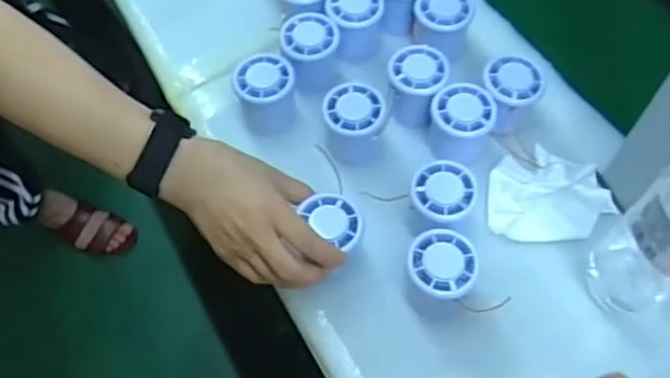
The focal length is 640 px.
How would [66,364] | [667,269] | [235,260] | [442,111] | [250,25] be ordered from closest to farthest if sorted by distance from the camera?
[667,269] → [235,260] → [442,111] → [250,25] → [66,364]

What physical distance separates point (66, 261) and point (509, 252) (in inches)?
46.64

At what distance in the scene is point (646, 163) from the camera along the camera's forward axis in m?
0.490

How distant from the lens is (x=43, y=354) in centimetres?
147.0

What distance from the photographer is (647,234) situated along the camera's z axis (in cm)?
42.2

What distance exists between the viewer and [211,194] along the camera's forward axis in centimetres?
48.0

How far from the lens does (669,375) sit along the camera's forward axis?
1.637ft

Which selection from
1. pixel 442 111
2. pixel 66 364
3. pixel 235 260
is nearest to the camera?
pixel 235 260

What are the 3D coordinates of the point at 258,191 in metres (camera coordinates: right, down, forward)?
(-0.056, 0.002, 0.472)

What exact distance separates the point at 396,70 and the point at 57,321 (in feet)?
3.930

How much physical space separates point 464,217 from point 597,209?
0.136 metres

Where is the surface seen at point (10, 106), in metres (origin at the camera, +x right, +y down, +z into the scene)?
(-0.231, -0.059, 0.453)

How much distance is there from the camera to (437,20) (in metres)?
0.609

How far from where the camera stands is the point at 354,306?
1.770 ft

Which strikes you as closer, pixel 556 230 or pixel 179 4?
pixel 556 230

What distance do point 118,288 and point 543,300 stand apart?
111.0 cm

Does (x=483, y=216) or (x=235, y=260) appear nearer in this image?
(x=235, y=260)

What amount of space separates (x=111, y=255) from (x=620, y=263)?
3.744 ft

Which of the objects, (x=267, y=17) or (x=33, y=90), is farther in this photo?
(x=267, y=17)

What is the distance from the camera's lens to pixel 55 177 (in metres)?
1.348

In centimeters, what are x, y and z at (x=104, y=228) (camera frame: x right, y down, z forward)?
(-50.0, 8.6, 138.6)

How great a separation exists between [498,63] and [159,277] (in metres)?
0.999

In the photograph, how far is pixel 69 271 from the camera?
1.438 metres
